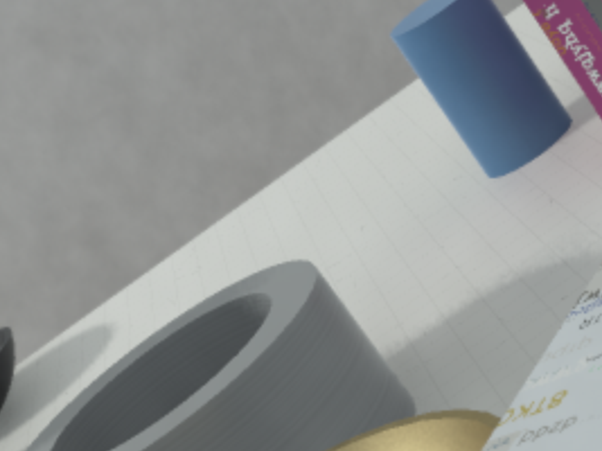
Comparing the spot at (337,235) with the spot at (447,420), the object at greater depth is the spot at (337,235).
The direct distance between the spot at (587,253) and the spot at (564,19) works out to 8.0 centimetres.
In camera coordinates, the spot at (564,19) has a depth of 59.7 centimetres.
